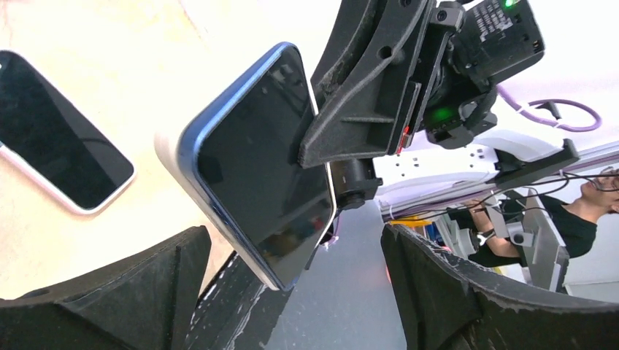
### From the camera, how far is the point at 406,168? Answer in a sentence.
The distance from the camera to the point at 406,168 is 496 mm.

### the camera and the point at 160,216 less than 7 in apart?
no

